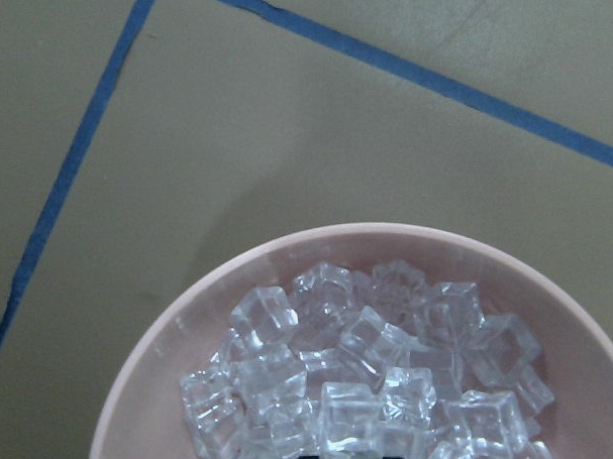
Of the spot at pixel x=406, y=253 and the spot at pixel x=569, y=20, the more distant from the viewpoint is the spot at pixel x=569, y=20.
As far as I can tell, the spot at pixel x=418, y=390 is eight inches from the camera.
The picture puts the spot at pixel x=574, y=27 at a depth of twelve inches.
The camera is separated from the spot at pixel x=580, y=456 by eight inches.
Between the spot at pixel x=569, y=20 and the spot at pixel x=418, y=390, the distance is ten inches.
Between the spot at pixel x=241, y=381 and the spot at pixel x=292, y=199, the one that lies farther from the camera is the spot at pixel x=292, y=199.
